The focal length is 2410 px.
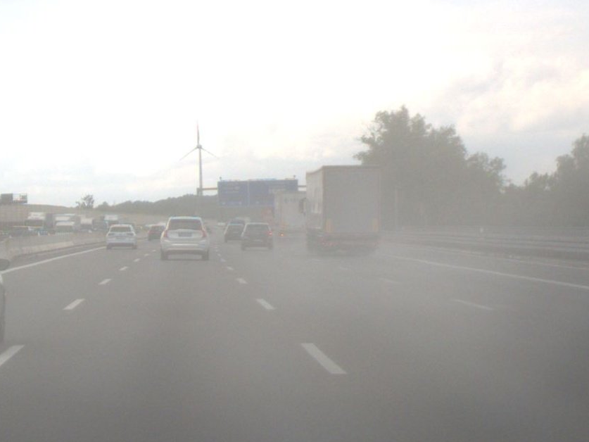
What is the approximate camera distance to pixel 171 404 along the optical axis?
63.8 ft

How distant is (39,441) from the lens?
16.3 metres

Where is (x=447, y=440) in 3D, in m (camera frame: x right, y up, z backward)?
(1.05, -1.49, -16.55)

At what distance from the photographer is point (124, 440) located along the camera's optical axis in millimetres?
16404

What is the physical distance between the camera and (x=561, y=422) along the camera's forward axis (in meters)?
17.9

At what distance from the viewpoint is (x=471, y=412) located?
62.5ft

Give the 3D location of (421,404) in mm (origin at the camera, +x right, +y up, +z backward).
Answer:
(1023, -1474, -19552)

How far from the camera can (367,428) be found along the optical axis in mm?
17470

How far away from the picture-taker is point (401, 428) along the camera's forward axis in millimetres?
17430

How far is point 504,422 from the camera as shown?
18.2 meters

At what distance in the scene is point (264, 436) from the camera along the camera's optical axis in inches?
657
